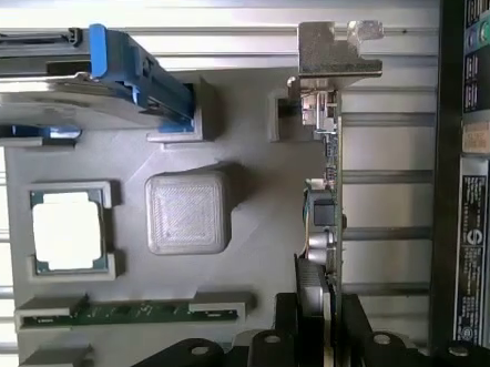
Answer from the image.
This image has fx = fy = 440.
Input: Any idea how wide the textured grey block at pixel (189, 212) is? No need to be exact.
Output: 3 cm
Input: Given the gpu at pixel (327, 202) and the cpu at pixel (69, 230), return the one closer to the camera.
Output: The gpu
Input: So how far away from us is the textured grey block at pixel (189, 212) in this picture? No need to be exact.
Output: 15 cm
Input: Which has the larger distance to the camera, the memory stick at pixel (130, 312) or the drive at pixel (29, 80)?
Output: The memory stick
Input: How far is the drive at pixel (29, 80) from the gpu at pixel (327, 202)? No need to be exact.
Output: 10 cm
